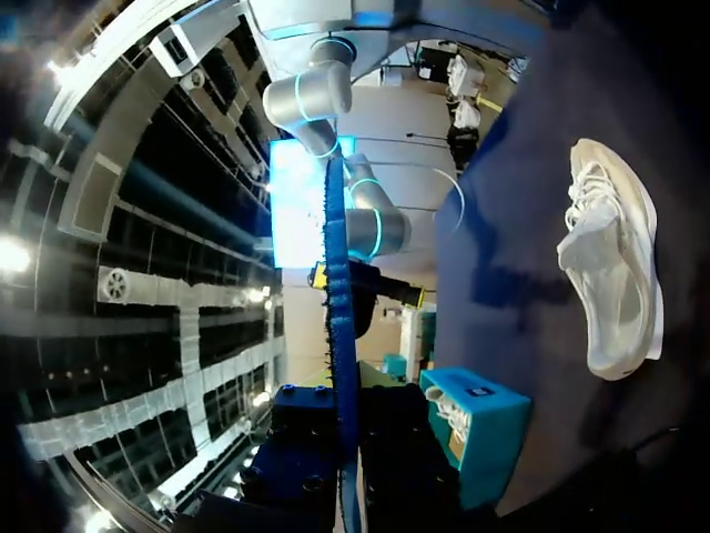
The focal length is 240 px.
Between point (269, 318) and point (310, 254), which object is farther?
point (269, 318)

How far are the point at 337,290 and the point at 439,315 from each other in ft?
3.11

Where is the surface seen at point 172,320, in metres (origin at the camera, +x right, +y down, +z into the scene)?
(-3.460, 0.927, 3.463)

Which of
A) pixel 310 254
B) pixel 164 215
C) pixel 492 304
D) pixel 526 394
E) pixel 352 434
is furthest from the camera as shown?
pixel 164 215

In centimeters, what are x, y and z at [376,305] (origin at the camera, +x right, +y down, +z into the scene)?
(23.9, 33.9, 232.7)

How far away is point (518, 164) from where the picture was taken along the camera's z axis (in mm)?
372

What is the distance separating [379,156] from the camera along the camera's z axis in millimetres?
2220

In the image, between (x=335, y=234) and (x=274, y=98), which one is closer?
(x=335, y=234)

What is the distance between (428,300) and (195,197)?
4501mm

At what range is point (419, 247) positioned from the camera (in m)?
2.23

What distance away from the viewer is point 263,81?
14.000 feet

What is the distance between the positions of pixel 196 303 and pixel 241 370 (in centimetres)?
233.7

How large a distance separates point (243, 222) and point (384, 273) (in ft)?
14.84

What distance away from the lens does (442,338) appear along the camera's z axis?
2.859 feet

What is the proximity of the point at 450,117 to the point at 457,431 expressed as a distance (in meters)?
2.96

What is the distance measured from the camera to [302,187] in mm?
1656

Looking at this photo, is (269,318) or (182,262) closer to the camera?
(182,262)

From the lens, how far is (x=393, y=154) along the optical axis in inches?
87.01

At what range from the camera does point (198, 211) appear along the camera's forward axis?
3876mm

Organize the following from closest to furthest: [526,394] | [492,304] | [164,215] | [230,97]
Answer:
[526,394] → [492,304] → [164,215] → [230,97]

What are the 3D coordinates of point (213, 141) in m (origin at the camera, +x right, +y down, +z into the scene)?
(-2.905, -2.722, 3.709)

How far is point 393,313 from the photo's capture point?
2.04 m

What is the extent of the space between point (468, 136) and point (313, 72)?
2145 mm
